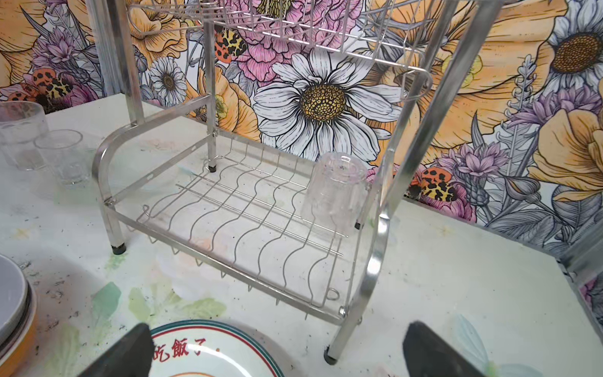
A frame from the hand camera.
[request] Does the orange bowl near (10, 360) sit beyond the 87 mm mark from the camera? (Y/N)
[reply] Y
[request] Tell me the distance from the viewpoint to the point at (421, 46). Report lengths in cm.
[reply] 48.2 cm
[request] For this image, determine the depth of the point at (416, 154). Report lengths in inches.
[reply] 9.1 in
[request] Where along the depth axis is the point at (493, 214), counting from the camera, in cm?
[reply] 58.3 cm
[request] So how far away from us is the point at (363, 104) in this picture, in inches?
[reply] 22.0 in
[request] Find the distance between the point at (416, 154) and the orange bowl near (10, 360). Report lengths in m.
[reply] 0.372 m
